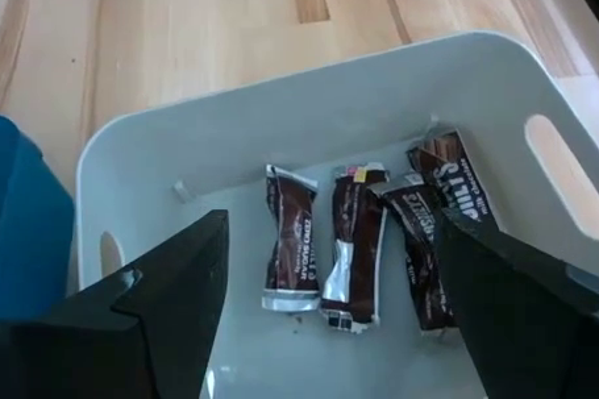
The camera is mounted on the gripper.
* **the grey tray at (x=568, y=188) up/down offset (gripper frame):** Down: 2.2 centimetres.
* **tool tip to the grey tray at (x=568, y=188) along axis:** 7.5 centimetres.
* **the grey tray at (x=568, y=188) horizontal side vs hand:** Right.
